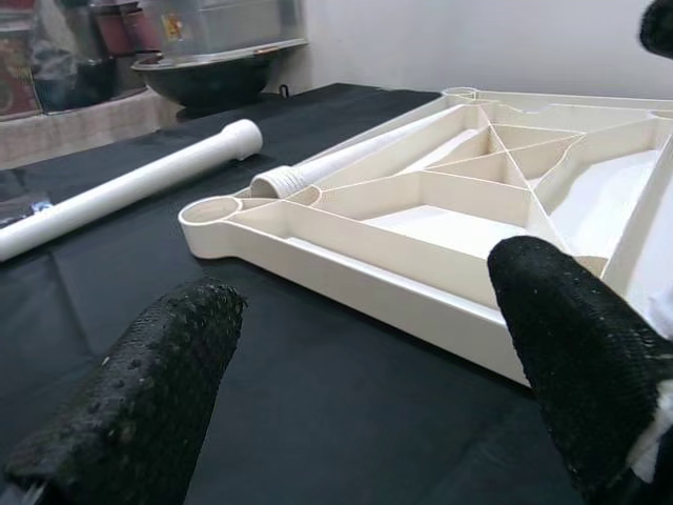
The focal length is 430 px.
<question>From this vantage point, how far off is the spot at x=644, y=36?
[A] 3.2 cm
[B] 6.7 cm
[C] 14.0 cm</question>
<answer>C</answer>
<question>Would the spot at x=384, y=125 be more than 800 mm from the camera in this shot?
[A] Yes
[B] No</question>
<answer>B</answer>
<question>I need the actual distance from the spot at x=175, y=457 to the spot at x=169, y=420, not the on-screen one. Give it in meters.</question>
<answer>0.007 m</answer>
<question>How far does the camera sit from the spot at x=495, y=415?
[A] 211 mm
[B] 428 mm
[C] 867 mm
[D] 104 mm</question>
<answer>A</answer>
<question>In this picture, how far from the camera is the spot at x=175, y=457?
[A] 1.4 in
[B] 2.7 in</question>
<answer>B</answer>
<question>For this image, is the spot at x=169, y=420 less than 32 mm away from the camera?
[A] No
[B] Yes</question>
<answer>A</answer>
